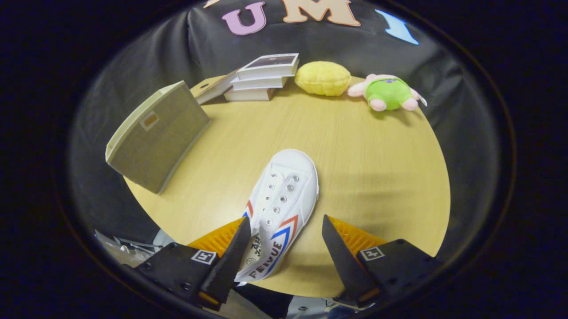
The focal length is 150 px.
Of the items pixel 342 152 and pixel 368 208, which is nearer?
pixel 368 208

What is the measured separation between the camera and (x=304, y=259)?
175mm

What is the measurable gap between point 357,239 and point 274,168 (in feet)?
0.51

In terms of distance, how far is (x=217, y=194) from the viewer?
0.818 feet

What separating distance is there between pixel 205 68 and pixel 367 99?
3.651 ft

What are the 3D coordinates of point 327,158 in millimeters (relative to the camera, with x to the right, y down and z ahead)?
(74, -13, 259)

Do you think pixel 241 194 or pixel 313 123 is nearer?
pixel 241 194

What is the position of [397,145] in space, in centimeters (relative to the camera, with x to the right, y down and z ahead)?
(24.0, -5.0, 24.8)

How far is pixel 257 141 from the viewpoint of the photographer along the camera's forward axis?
1.007 feet

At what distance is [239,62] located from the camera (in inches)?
26.02

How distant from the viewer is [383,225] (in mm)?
179

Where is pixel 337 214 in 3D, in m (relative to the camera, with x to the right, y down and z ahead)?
(0.077, 0.088, 0.205)

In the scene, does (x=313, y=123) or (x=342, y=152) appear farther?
(x=313, y=123)

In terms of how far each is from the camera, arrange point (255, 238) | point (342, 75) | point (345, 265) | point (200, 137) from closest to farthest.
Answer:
point (345, 265) → point (255, 238) → point (342, 75) → point (200, 137)

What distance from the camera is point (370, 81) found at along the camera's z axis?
11.12 inches

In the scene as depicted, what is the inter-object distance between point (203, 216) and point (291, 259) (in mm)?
182

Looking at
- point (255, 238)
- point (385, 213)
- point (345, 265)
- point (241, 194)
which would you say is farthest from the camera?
point (241, 194)

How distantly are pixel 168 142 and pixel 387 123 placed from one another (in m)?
0.53

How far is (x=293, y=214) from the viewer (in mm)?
176

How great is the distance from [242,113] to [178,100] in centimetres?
18.9

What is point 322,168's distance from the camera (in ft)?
0.82

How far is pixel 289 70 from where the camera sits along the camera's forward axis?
1.024 feet

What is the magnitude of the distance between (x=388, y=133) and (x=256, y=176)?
0.31 metres
